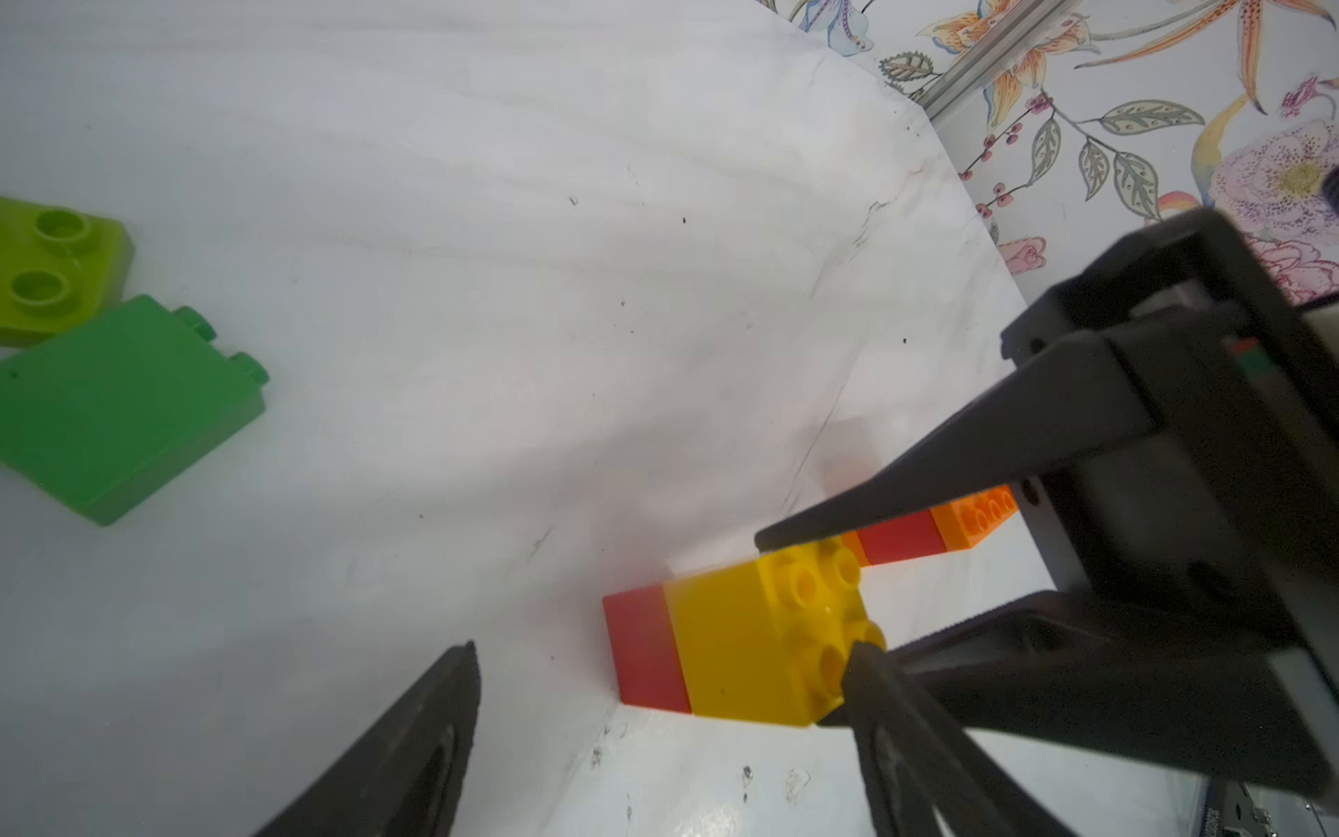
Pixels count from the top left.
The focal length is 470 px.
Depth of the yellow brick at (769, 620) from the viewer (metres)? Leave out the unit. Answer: 0.096
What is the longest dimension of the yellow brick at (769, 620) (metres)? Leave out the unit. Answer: 0.046
